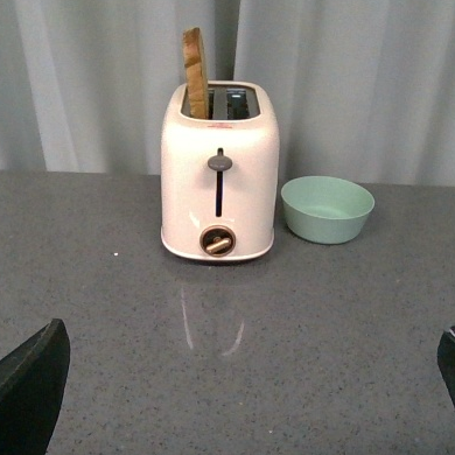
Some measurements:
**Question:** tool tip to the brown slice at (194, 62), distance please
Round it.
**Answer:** 45 centimeters

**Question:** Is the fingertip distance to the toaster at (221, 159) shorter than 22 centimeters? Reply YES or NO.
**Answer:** NO

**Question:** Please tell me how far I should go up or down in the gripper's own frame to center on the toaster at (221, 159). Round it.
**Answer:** 9 centimeters down

